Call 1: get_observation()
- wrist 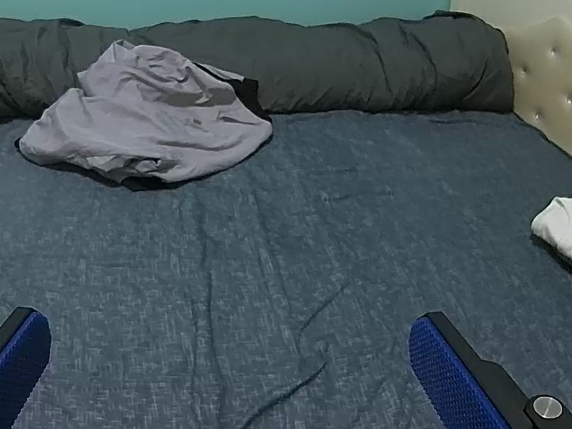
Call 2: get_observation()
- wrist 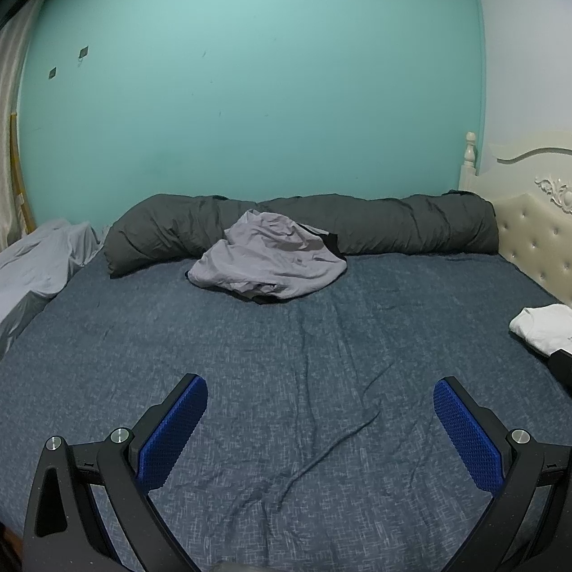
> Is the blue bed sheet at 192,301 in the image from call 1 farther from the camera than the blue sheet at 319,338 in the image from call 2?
No.
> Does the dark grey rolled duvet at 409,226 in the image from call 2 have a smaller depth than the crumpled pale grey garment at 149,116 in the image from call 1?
No.
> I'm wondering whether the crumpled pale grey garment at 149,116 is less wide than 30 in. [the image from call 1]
Yes.
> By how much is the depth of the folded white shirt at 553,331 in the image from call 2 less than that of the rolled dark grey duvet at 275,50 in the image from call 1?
21.9 in.
